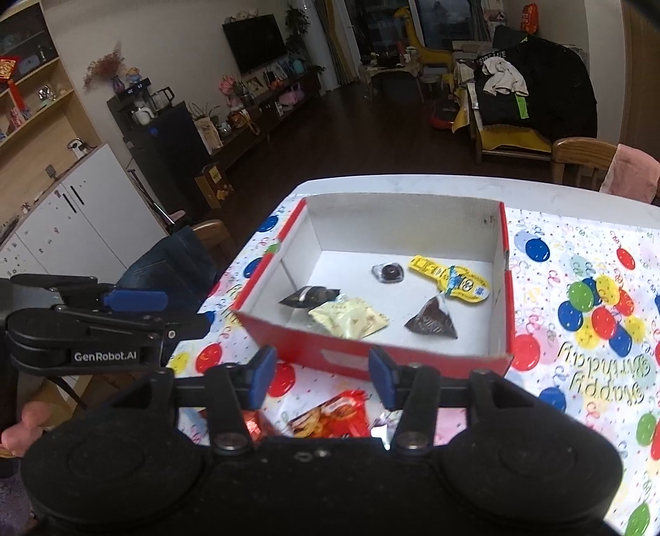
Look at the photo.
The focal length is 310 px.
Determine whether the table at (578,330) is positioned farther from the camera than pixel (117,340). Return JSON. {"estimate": true}
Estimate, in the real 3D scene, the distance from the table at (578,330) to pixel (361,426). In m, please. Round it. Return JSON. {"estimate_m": 0.30}
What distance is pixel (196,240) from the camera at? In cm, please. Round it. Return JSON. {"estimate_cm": 65}
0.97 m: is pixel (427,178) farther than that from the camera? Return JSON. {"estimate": false}
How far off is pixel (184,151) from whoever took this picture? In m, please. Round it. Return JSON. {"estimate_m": 2.06}
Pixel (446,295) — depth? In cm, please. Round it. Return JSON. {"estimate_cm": 39}
